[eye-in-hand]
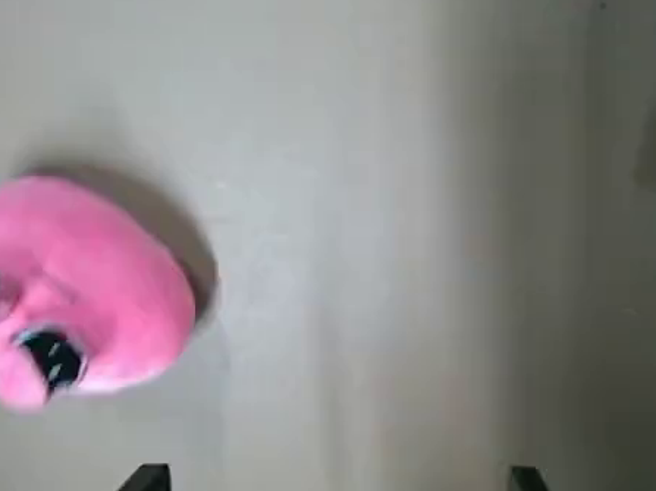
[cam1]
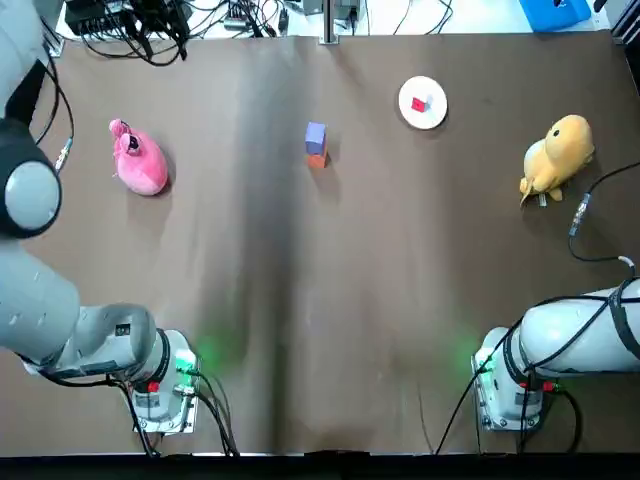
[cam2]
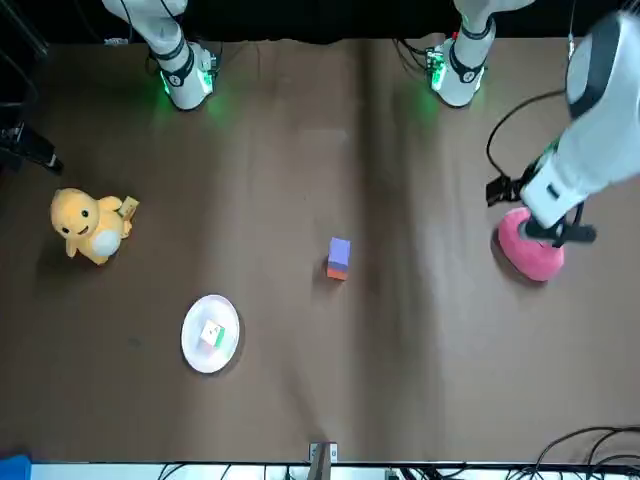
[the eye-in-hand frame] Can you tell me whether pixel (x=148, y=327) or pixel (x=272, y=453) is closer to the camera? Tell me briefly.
pixel (x=148, y=327)
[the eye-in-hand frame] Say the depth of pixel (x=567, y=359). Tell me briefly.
Looks like 53.2 cm.
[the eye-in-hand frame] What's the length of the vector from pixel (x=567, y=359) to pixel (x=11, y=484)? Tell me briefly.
Somewhere around 59.7 cm.
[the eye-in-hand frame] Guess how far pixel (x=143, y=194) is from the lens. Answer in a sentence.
It's about 52.4 cm away.
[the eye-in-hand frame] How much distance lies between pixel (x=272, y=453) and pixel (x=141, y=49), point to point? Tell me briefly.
About 40.0 cm, straight-line.
